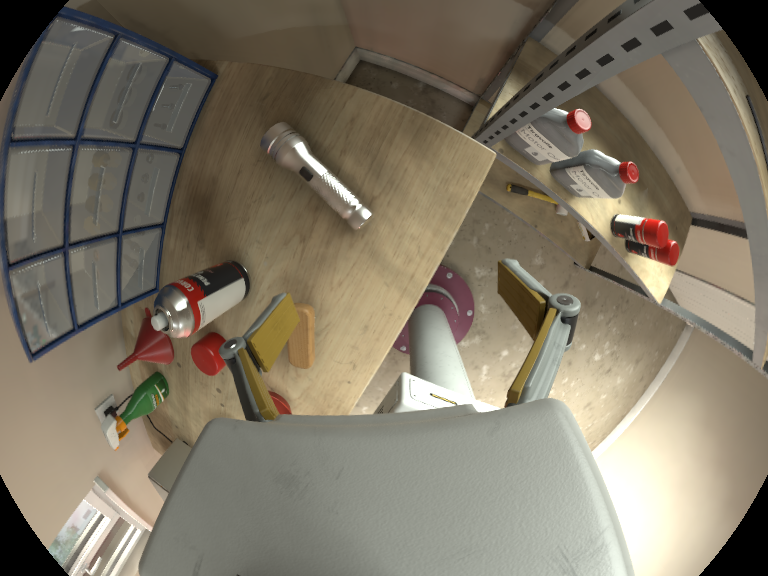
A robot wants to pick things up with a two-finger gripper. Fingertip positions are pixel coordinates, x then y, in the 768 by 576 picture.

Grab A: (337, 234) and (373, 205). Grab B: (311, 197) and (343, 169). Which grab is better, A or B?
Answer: B

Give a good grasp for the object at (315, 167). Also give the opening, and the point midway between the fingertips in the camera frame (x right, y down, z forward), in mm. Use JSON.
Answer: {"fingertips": [[306, 193], [336, 162]], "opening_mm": 52, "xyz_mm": [-75, -132, 283]}

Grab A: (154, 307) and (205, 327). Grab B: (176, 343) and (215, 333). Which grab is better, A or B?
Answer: A

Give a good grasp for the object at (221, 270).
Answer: [[159, 283], [190, 341]]

